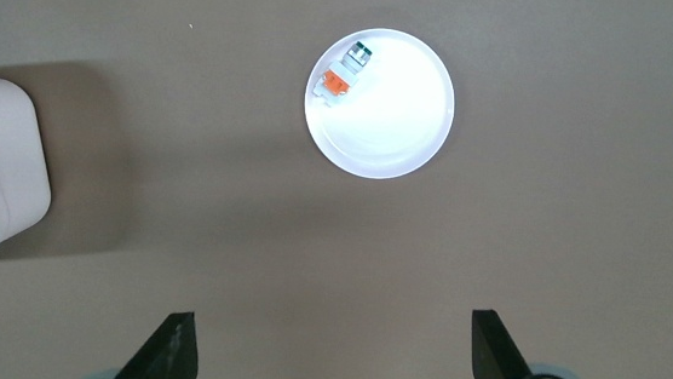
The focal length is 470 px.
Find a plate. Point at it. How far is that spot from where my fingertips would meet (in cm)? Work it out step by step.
Where the fingertips would meet: pixel (334, 320), depth ≈ 16.4 cm
Plate: pixel (390, 122), depth ≈ 59.6 cm
Ahead = object depth - fingertip depth = 59.6 - 16.4 = 43.2 cm
Right of the fingertips ≈ 4.3 cm
Down from the fingertips ≈ -9.3 cm
Straight-line distance = sqrt(ahead^2 + right^2 + down^2) = sqrt(43.2^2 + 4.3^2 + (-9.3)^2) = 44.4 cm
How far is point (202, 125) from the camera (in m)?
0.606
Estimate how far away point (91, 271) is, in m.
0.641
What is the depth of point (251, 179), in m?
0.615
